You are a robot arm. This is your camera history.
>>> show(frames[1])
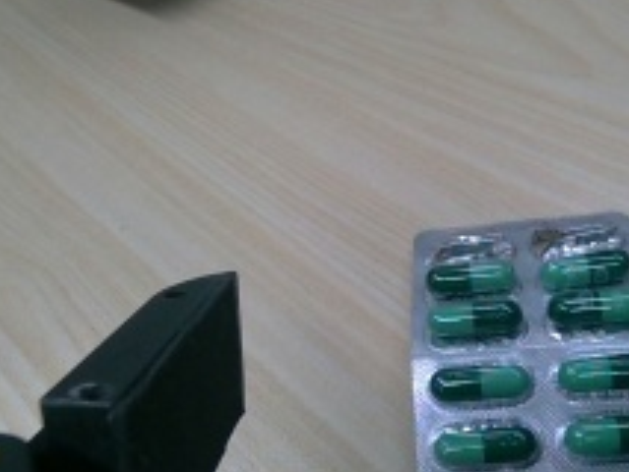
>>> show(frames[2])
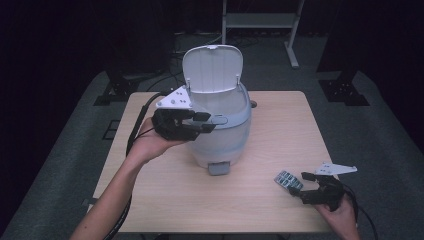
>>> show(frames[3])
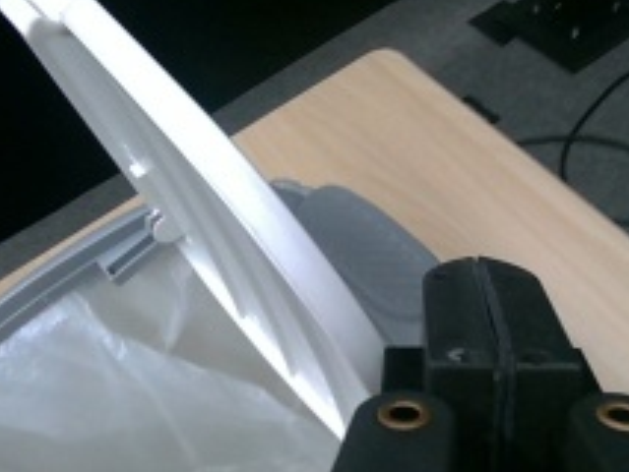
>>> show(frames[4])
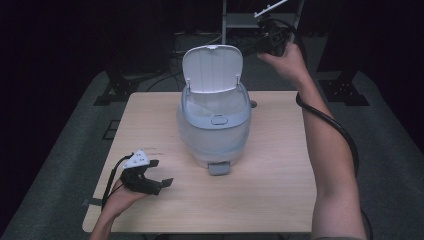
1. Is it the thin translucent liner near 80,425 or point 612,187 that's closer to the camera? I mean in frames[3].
The thin translucent liner near 80,425.
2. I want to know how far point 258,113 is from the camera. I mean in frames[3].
Roughly 156.9 centimetres.
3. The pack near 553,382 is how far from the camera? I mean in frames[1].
Roughly 13.0 centimetres.
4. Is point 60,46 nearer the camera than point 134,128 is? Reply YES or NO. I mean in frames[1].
NO.
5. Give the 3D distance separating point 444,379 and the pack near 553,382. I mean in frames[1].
Roughly 2.3 centimetres.
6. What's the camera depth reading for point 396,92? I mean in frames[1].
Roughly 20.9 centimetres.
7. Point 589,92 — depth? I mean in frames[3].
Roughly 137.9 centimetres.
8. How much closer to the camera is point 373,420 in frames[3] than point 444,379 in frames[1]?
6.3 centimetres.
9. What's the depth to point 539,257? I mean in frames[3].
Roughly 46.7 centimetres.
